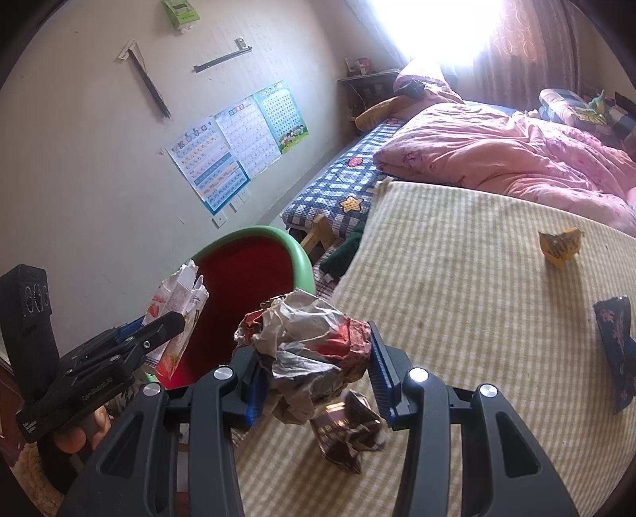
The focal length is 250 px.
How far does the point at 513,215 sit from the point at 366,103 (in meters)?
2.698

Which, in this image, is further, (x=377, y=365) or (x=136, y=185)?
(x=136, y=185)

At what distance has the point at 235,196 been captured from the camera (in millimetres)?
1594

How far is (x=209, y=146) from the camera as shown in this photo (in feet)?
4.332

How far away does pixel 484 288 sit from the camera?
204mm

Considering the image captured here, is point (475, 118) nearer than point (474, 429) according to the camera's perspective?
No

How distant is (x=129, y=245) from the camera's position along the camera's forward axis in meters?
1.093

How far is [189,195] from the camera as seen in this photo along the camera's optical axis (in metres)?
1.322

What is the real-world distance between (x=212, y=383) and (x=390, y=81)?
2.828 meters

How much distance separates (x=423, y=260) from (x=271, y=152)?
1.787 metres

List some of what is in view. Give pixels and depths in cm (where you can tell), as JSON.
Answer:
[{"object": "crumpled brown wrapper", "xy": [350, 434], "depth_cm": 13.5}, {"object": "bin", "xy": [254, 275], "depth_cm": 34.7}, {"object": "dark blue wrapper", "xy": [616, 350]}, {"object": "carton", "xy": [171, 296], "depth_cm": 17.0}, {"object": "yellow wrapper", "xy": [561, 247]}, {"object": "striped mat", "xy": [457, 278], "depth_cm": 22.2}]

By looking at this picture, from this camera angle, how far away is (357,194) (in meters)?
0.922

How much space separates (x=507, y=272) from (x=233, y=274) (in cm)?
36.0

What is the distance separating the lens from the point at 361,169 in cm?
104.8

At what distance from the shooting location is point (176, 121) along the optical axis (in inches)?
42.54

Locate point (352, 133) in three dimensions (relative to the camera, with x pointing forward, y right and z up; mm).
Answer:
(2442, 386, 1514)

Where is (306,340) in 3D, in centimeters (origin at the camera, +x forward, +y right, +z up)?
(9.6, -0.5, -2.9)

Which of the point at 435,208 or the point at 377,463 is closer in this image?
the point at 377,463
